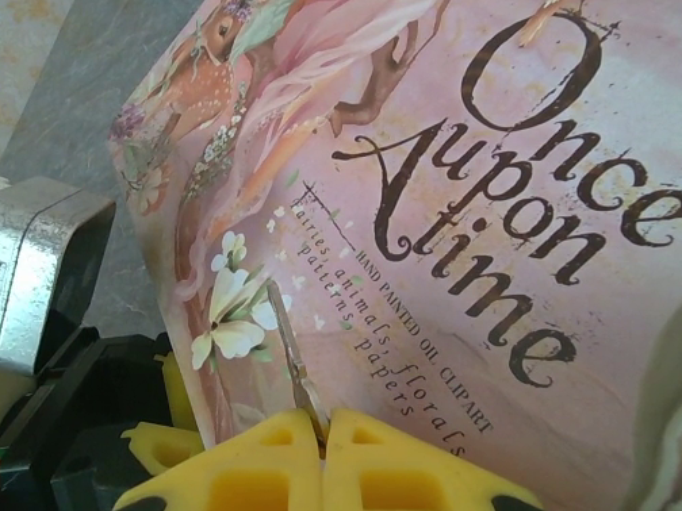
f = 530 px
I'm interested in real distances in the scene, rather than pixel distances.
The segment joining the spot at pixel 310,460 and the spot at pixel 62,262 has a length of 8.2 cm.
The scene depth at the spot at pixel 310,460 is 7.4 cm.
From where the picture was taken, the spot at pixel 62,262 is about 12.2 cm away.
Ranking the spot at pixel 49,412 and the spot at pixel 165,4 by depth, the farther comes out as the spot at pixel 165,4.
